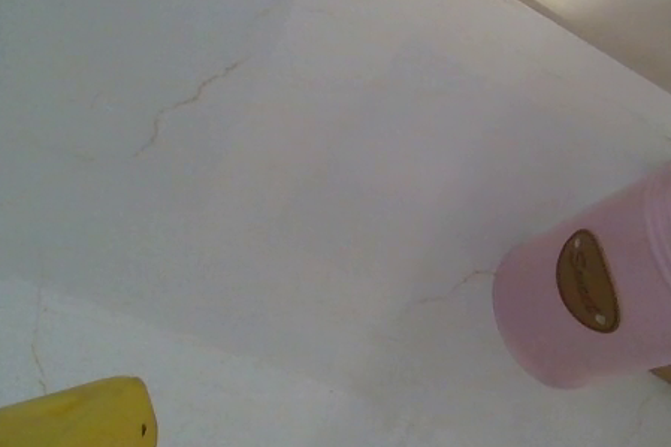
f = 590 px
Suppose the lens faces north horizontally: is the pink cup at (661,313) more to the east or west of the image centre?
(A) west (B) east
Answer:
B
Which way should the camera turn, left or right, for the pink cup at (661,313) to still be visible after whatever is at the centre of the current view has left the frame?
(A) right (B) left
Answer:
A
